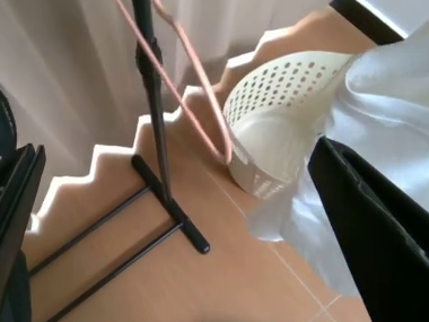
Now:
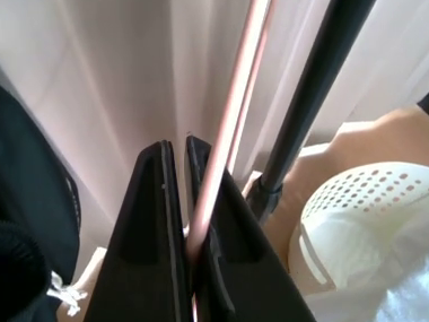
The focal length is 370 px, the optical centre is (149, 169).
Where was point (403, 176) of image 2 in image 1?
[311, 65]
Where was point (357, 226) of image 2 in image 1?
[284, 122]
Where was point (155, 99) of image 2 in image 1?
[65, 9]
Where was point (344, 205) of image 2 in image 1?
[270, 103]
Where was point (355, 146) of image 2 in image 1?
[277, 51]
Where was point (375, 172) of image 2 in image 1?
[287, 64]
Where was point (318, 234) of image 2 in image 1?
[249, 135]
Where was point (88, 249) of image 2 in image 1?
[42, 178]
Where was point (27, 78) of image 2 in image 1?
out of view
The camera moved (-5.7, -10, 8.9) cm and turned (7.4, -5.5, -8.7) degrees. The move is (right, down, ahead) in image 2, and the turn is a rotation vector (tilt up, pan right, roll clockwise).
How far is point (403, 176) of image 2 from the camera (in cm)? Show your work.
Same point in image 1: (311, 65)
Lens distortion: small
Without the rotation = (311, 65) rotated by (-7.4, 5.5, 8.7) degrees = (362, 140)
Disparity in x = 362 - 403 = -41 px
Pixels from centre = 362 - 149 = 213 px
Depth = (focal length · move right - pixels from centre · move ahead) / disparity = (370 · (-5.7) - 213 · 8.9) / (-41) = (-2109 - 1895.7) / (-41) = -4004.7 / (-41) = 97.7 cm
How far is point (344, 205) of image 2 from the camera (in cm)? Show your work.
Same point in image 1: (270, 103)
Lens distortion: small
Without the rotation = (270, 103) rotated by (-7.4, 5.5, 8.7) degrees = (314, 172)
Disparity in y = 172 - 205 = -33 px
Pixels from centre = 172 - 169 = 3 px
Depth = (focal length · move down - pixels from centre · move ahead) / disparity = (370 · (-10) - 3 · 8.9) / (-33) = (-3700 - 26.7) / (-33) = -3726.7 / (-33) = 112.9 cm
